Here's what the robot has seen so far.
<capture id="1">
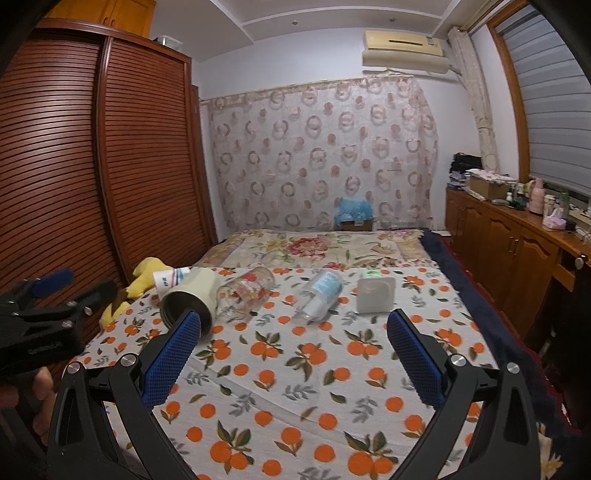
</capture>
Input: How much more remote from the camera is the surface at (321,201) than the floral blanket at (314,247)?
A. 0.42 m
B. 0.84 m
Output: B. 0.84 m
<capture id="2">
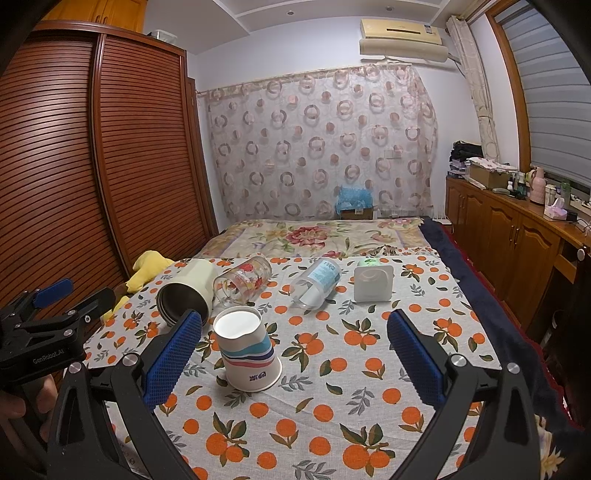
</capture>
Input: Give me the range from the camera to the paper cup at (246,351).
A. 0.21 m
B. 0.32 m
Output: A. 0.21 m
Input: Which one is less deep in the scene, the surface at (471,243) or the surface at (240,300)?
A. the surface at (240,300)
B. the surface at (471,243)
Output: A. the surface at (240,300)
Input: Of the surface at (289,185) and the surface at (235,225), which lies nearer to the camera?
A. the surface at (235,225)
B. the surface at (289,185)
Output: A. the surface at (235,225)
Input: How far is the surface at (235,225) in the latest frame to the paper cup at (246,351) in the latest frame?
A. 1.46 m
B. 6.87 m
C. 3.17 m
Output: A. 1.46 m
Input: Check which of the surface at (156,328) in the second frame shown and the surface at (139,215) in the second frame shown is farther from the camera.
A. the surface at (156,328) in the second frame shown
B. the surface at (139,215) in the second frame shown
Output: B. the surface at (139,215) in the second frame shown
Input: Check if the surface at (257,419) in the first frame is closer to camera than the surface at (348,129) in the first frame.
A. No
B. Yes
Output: B. Yes
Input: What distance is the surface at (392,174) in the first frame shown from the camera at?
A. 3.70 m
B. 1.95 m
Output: B. 1.95 m
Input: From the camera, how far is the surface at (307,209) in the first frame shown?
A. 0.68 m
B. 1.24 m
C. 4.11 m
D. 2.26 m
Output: D. 2.26 m
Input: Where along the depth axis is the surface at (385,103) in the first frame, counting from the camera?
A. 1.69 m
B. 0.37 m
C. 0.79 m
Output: A. 1.69 m
